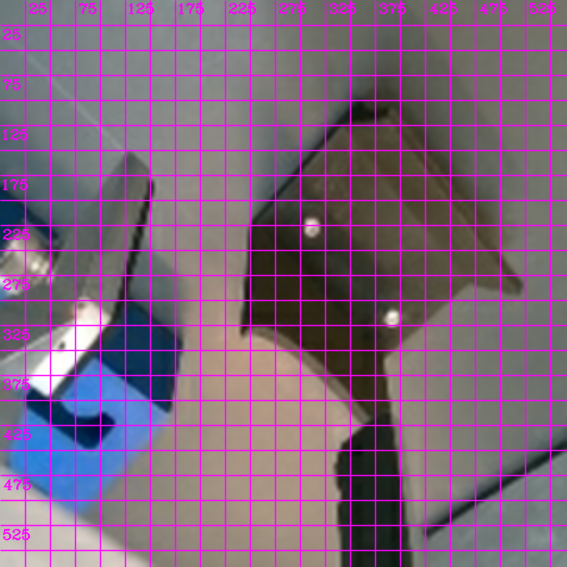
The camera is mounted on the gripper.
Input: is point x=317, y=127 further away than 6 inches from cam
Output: yes
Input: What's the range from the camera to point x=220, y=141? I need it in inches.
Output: About 12.4 inches from the camera.
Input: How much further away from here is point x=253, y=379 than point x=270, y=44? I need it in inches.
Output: My estimate is 4.7 inches.
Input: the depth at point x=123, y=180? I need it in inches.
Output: I'd estimate 5.2 inches.
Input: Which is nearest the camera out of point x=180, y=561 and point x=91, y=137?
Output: Looks like point x=91, y=137.
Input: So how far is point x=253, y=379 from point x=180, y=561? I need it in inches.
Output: About 7.5 inches apart.
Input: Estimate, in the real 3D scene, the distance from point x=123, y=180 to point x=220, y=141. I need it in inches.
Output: About 7.5 inches apart.
